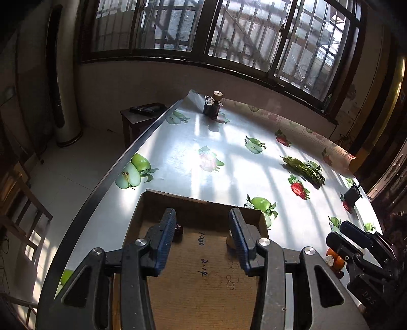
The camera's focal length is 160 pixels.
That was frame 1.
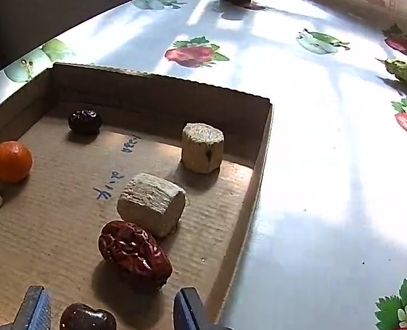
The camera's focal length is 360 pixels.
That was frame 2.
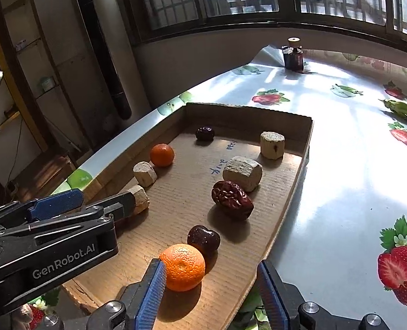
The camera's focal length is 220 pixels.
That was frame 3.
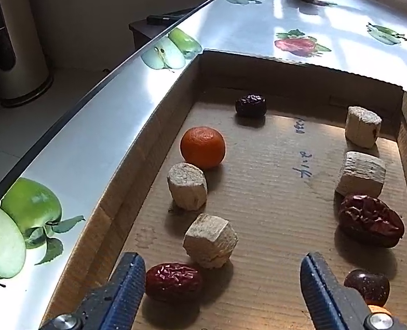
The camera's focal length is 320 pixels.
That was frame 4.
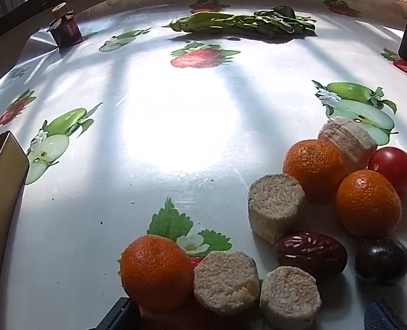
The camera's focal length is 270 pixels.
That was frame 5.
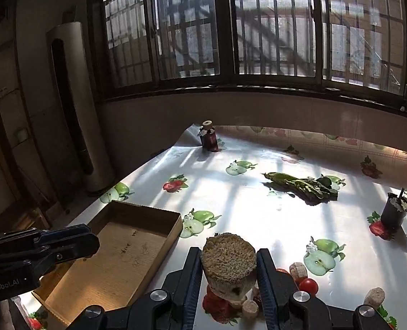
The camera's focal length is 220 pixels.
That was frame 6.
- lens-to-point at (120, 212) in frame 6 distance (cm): 51.4
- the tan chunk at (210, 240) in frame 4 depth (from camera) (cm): 16.2
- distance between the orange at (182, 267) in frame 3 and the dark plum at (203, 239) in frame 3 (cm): 3.1
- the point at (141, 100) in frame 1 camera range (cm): 122.5
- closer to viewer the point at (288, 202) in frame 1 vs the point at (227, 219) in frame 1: point at (227, 219) in frame 1
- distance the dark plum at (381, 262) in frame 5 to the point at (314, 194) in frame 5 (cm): 4.7
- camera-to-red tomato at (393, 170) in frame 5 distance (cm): 11.5
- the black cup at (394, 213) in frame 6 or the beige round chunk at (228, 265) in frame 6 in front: beige round chunk
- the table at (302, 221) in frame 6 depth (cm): 41.6
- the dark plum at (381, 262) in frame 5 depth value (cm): 8.6
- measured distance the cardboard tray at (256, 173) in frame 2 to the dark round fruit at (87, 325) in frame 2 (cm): 13.6
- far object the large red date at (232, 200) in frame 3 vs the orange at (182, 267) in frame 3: large red date
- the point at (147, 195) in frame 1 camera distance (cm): 23.7
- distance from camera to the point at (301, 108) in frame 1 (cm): 103.2
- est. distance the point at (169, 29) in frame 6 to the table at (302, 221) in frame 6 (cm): 171.0
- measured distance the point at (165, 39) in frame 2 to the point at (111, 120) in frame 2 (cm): 19.6
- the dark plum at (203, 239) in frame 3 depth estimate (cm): 16.6
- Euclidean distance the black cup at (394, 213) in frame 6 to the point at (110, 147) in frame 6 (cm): 233.3
